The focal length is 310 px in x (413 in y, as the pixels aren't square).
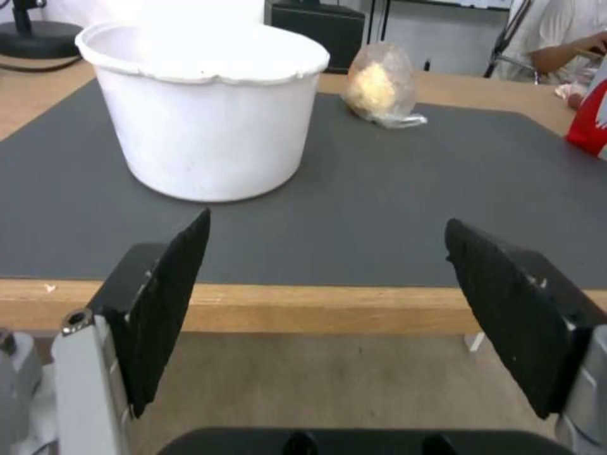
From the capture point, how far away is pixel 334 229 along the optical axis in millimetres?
273

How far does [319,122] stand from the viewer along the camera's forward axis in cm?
44.4

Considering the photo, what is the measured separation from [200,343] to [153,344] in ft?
3.683

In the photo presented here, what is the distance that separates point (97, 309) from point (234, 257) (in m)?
0.158

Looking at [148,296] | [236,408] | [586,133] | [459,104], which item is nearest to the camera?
[148,296]

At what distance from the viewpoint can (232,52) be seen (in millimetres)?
391

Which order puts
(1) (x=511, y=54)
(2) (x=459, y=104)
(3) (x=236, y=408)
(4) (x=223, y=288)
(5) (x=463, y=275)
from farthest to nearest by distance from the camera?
(1) (x=511, y=54) → (3) (x=236, y=408) → (2) (x=459, y=104) → (4) (x=223, y=288) → (5) (x=463, y=275)

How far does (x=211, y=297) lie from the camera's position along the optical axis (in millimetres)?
210

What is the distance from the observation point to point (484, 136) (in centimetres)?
47.9

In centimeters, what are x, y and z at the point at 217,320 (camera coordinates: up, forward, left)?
(-4.8, 21.6, 5.9)

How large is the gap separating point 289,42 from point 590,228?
362 mm

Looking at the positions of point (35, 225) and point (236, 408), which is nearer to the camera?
point (35, 225)

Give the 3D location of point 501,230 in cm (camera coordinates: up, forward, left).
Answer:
(-0.1, 30.0, -19.5)

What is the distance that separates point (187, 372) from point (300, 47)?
3.056 ft

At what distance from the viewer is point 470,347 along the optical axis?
1214 mm

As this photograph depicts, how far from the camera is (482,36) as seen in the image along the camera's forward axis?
298.6 centimetres

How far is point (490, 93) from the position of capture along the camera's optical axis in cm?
69.8

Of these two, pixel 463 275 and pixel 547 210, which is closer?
pixel 463 275

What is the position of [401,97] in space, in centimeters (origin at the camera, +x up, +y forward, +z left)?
(14.4, 44.5, -14.3)

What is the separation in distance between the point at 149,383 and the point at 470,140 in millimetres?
494

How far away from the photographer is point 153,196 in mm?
276

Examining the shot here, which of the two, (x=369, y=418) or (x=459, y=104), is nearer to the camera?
(x=459, y=104)

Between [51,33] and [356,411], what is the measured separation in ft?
3.383
